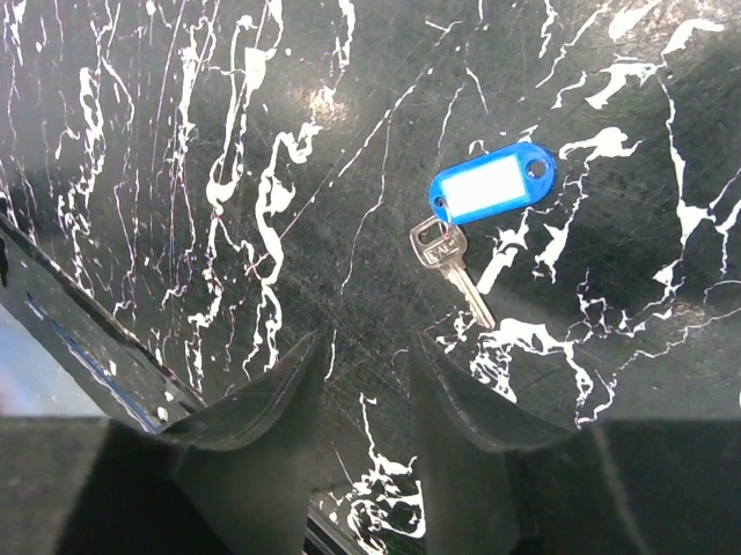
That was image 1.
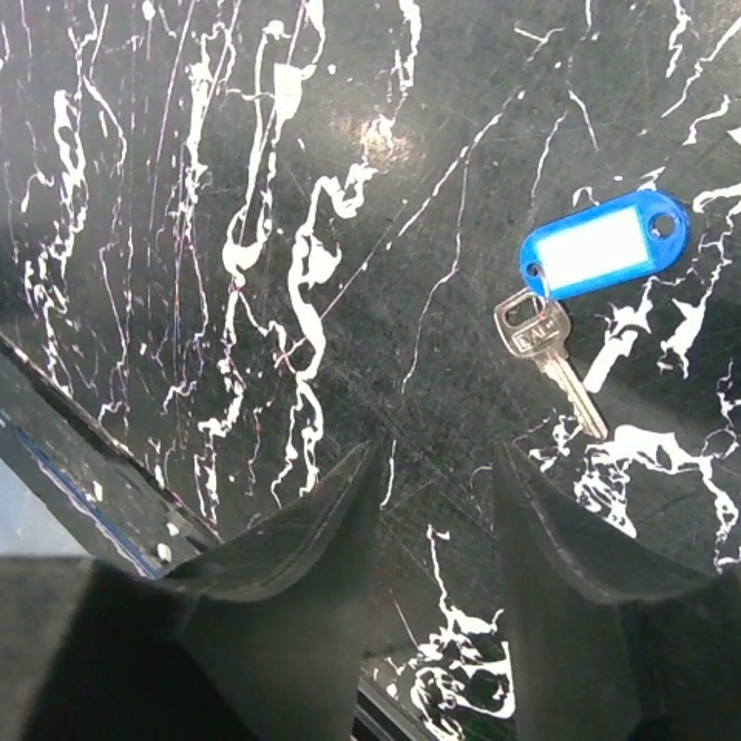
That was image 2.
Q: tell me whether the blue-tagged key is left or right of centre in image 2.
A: right
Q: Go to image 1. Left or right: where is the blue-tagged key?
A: right
